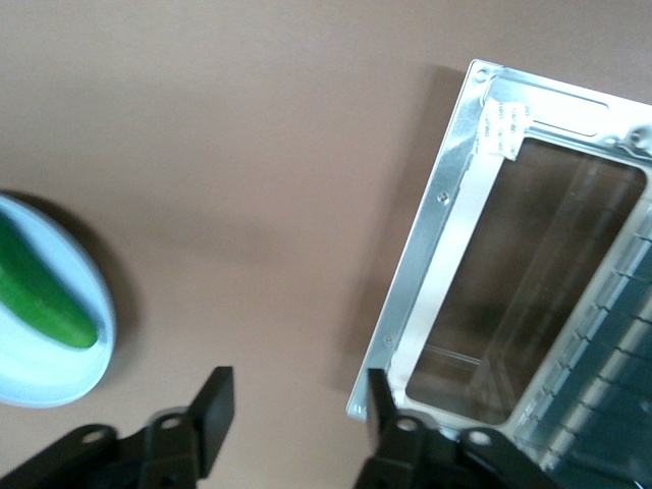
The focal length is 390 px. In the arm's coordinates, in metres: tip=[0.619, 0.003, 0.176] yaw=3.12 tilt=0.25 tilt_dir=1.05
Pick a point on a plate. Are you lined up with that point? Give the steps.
Plate: at (44, 372)
Spot straight below the gripper: (345, 235)
Error right in the picture ≈ -0.311 m
Error up in the picture ≈ -0.151 m
Picture right, in the arm's axes = (cos(yaw), sin(yaw)) = (cos(3.12), sin(3.12)) = (-1.000, 0.022)
Picture up, in the arm's axes = (-sin(yaw), cos(yaw)) = (-0.022, -1.000)
Move = error right × picture right + error up × picture up = -0.311 × (-1.000, 0.022) + (-0.151) × (-0.022, -1.000) = (0.314, 0.144) m
New position = tip + move = (0.619, 0.003) + (0.314, 0.144) = (0.933, 0.147) m
Length of the move = √(0.314² + 0.144²) = 0.345 m
Lined up (within 0.02 m)? 0.345 ≥ 0.02, so no
